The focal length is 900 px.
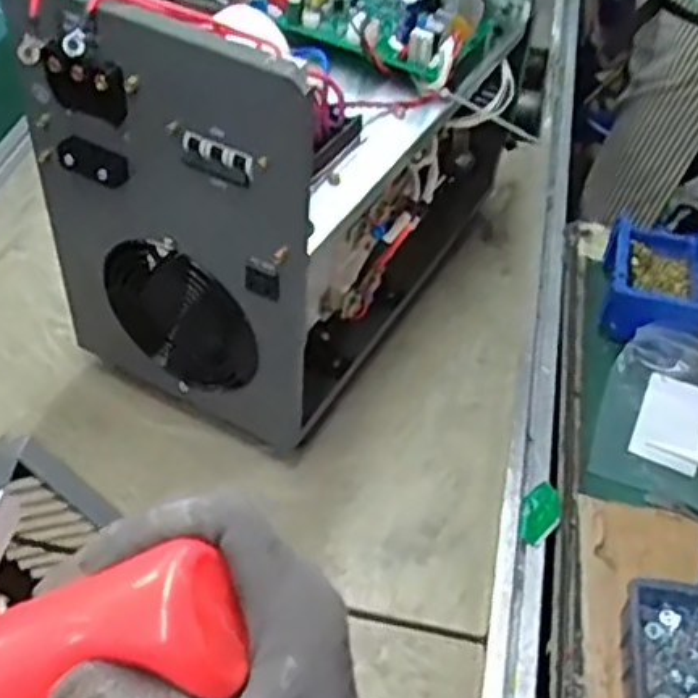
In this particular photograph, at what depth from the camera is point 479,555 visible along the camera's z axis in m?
0.754

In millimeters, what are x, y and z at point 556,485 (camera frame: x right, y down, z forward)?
(187, 123, 806)

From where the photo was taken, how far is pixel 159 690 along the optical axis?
0.832ft

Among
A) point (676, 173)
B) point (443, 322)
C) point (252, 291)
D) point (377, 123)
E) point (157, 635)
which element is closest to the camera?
point (157, 635)

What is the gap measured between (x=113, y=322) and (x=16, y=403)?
0.474ft

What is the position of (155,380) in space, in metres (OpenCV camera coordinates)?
(-0.170, 0.028, 0.800)

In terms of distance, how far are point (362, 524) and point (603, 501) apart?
0.680ft

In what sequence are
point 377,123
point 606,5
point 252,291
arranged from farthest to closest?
point 606,5 → point 377,123 → point 252,291

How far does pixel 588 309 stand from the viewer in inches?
37.43

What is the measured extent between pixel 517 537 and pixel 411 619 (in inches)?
4.92

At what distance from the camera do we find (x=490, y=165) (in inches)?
40.82

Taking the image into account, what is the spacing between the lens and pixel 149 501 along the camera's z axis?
30.04 inches

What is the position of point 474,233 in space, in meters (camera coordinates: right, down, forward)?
(0.141, -0.130, 1.011)

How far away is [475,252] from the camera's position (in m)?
1.015

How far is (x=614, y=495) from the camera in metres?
0.789

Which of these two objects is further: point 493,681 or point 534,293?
point 534,293

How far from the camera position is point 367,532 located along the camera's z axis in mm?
758

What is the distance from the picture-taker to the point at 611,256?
37.53 inches

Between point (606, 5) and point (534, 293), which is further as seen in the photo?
point (606, 5)

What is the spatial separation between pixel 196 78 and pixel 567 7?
3.774ft

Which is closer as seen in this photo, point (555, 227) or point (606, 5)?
point (555, 227)

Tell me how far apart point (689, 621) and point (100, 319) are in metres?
0.534

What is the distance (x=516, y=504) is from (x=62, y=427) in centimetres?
41.5
